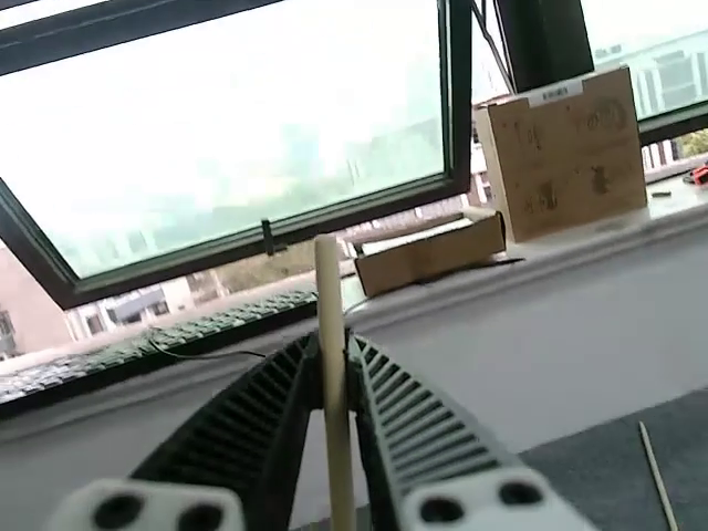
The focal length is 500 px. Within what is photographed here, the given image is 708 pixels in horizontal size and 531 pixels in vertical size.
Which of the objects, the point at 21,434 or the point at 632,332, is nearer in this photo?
the point at 21,434

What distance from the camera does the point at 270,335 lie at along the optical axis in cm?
53.6

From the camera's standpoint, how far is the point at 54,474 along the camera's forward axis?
0.540 metres

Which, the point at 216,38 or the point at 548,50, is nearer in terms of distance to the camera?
the point at 216,38

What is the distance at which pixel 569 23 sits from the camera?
0.579 m

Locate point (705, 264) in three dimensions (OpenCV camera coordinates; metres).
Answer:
(0.452, -0.001, 0.641)

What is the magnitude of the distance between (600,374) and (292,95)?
1.700 feet

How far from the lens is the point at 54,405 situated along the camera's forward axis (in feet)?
1.685

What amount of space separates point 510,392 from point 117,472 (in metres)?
0.470

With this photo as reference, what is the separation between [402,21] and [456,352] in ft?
1.239

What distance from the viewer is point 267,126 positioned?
23.00 inches

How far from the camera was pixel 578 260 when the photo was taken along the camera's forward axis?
0.588 meters

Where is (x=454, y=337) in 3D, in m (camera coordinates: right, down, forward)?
(0.122, 0.086, 0.598)

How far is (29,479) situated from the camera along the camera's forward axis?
0.535 metres

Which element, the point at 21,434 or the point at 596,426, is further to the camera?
the point at 596,426

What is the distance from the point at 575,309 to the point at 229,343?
416mm

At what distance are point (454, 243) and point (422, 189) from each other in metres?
0.095

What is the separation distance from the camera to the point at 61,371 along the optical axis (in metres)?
0.539

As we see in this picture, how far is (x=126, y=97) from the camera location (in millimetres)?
545

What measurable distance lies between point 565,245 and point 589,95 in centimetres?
17.3

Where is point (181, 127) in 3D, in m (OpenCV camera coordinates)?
(-0.194, -0.158, 0.573)
